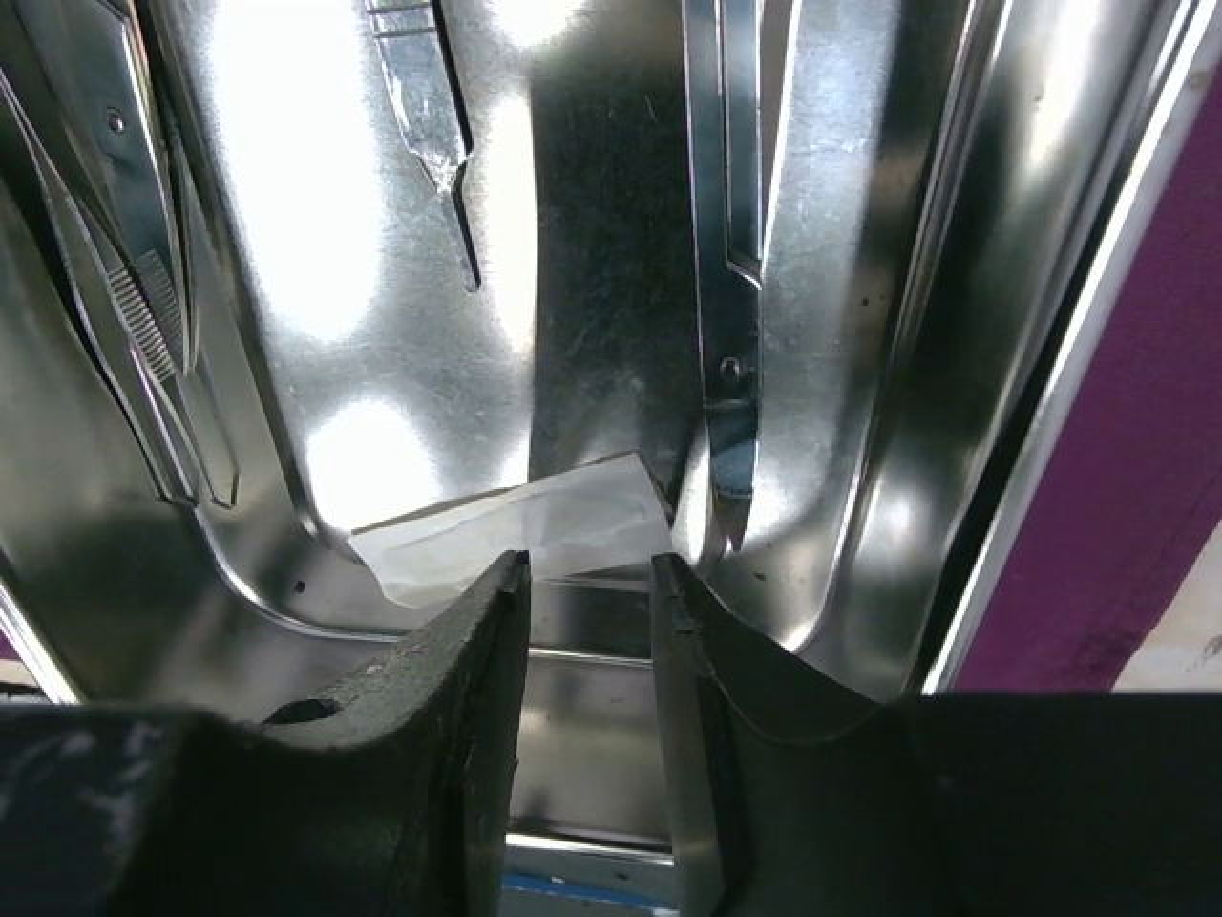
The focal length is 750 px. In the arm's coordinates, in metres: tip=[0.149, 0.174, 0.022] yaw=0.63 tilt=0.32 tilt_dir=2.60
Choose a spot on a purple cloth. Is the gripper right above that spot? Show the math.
Purple cloth: at (1127, 511)
Going straight down, the gripper lands at: (600, 528)
Gap right in the picture ≈ 0.101 m
Gap up in the picture ≈ 0.016 m
Picture right, in the arm's axes = (cos(yaw), sin(yaw)) = (cos(0.63), sin(0.63)) = (0.808, 0.589)
Picture up, in the arm's axes = (-sin(yaw), cos(yaw)) = (-0.589, 0.808)
Move = gap right · picture right + gap up · picture up = 0.101 · (0.808, 0.589) + 0.016 · (-0.589, 0.808) = (0.072, 0.072) m
Target = tip + move = (0.149, 0.174) + (0.072, 0.072) = (0.221, 0.246) m
Length of the move = √(0.072² + 0.072²) = 0.102 m
Lined up (within 0.02 m)? 0.102 ≥ 0.02, so no
